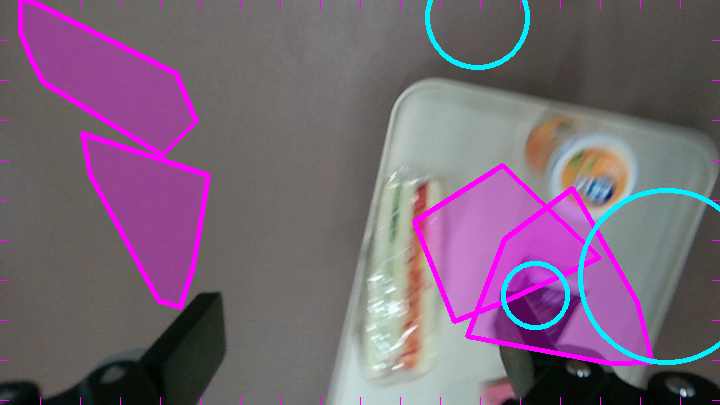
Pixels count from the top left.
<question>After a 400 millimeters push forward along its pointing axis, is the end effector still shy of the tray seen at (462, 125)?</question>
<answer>No</answer>
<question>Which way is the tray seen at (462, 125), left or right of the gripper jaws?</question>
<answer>right</answer>
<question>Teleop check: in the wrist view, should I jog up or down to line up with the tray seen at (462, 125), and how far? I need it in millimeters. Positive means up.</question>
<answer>32</answer>
